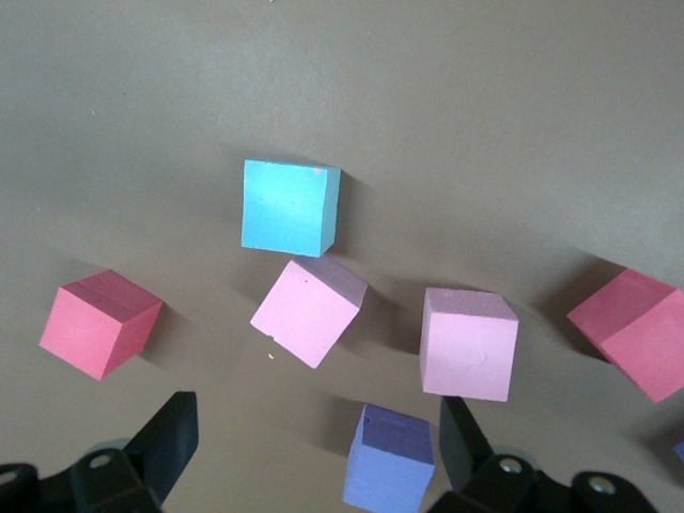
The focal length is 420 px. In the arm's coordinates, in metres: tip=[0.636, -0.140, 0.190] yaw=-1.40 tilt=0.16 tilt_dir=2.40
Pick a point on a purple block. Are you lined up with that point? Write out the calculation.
Purple block: at (468, 325)
Going straight down, the gripper lands at: (353, 315)
Offset right in the picture ≈ 0.080 m
Offset up in the picture ≈ -0.007 m
Picture right, in the arm's axes = (cos(yaw), sin(yaw)) = (cos(-1.40), sin(-1.40)) = (0.170, -0.985)
Picture up, in the arm's axes = (-sin(yaw), cos(yaw)) = (0.985, 0.170)
Move = offset right × picture right + offset up × picture up = 0.080 × (0.170, -0.985) + (-0.007) × (0.985, 0.170) = (0.007, -0.080) m
New position = tip + move = (0.636, -0.140) + (0.007, -0.080) = (0.643, -0.220) m
Distance to move = √(0.007² + (-0.080)²) = 0.080 m
Lined up (within 0.02 m)? 0.080 ≥ 0.02, so no
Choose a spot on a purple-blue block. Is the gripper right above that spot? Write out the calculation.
Purple-blue block: at (390, 467)
Going straight down, the gripper lands at: (353, 315)
Offset right in the picture ≈ 0.027 m
Offset up in the picture ≈ -0.126 m
Picture right, in the arm's axes = (cos(yaw), sin(yaw)) = (cos(-1.40), sin(-1.40)) = (0.170, -0.985)
Picture up, in the arm's axes = (-sin(yaw), cos(yaw)) = (0.985, 0.170)
Move = offset right × picture right + offset up × picture up = 0.027 × (0.170, -0.985) + (-0.126) × (0.985, 0.170) = (-0.120, -0.048) m
New position = tip + move = (0.636, -0.140) + (-0.120, -0.048) = (0.516, -0.188) m
Distance to move = √((-0.120)² + (-0.048)²) = 0.129 m
Lined up (within 0.02 m)? 0.129 ≥ 0.02, so no
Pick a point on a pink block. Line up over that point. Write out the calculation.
Pink block: at (103, 315)
Going straight down, the gripper lands at: (353, 315)
Offset right in the picture ≈ -0.199 m
Offset up in the picture ≈ -0.007 m
Picture right, in the arm's axes = (cos(yaw), sin(yaw)) = (cos(-1.40), sin(-1.40)) = (0.170, -0.985)
Picture up, in the arm's axes = (-sin(yaw), cos(yaw)) = (0.985, 0.170)
Move = offset right × picture right + offset up × picture up = -0.199 × (0.170, -0.985) + (-0.007) × (0.985, 0.170) = (-0.041, 0.195) m
New position = tip + move = (0.636, -0.140) + (-0.041, 0.195) = (0.595, 0.055) m
Distance to move = √((-0.041)² + 0.195²) = 0.199 m
Lined up before the move (within 0.02 m)? 0.199 ≥ 0.02, so no
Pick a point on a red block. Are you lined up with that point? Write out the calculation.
Red block: at (633, 320)
Going straight down, the gripper lands at: (353, 315)
Offset right in the picture ≈ 0.187 m
Offset up in the picture ≈ -0.001 m
Picture right, in the arm's axes = (cos(yaw), sin(yaw)) = (cos(-1.40), sin(-1.40)) = (0.170, -0.985)
Picture up, in the arm's axes = (-sin(yaw), cos(yaw)) = (0.985, 0.170)
Move = offset right × picture right + offset up × picture up = 0.187 × (0.170, -0.985) + (-0.001) × (0.985, 0.170) = (0.031, -0.184) m
New position = tip + move = (0.636, -0.140) + (0.031, -0.184) = (0.667, -0.324) m
Distance to move = √(0.031² + (-0.184)²) = 0.187 m
Lined up (within 0.02 m)? 0.187 ≥ 0.02, so no
